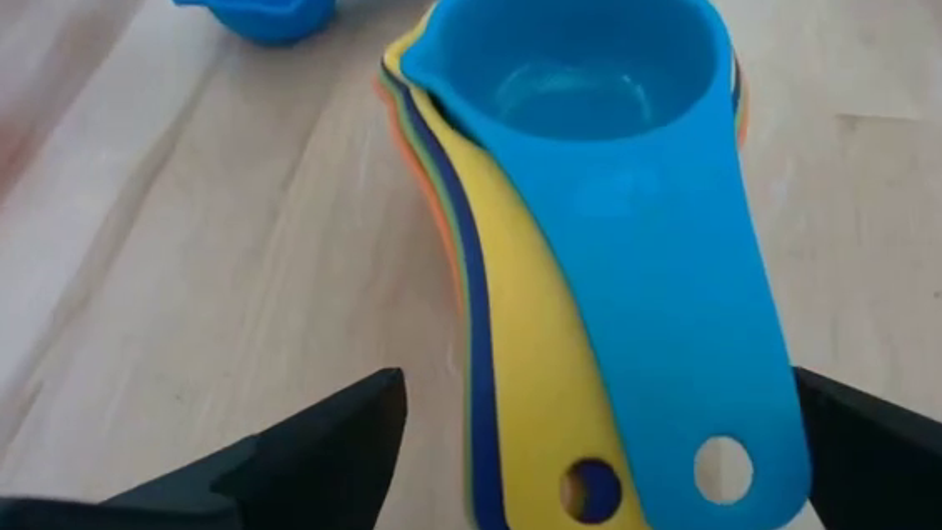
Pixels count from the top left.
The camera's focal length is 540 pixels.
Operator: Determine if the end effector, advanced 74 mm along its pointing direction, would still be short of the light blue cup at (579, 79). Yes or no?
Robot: No
